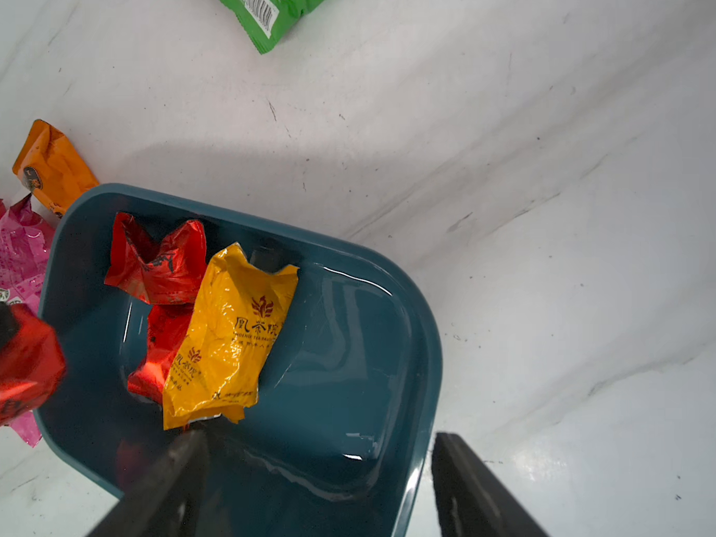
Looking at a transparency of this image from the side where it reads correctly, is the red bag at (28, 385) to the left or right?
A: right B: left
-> B
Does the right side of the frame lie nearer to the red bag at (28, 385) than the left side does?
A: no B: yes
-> A
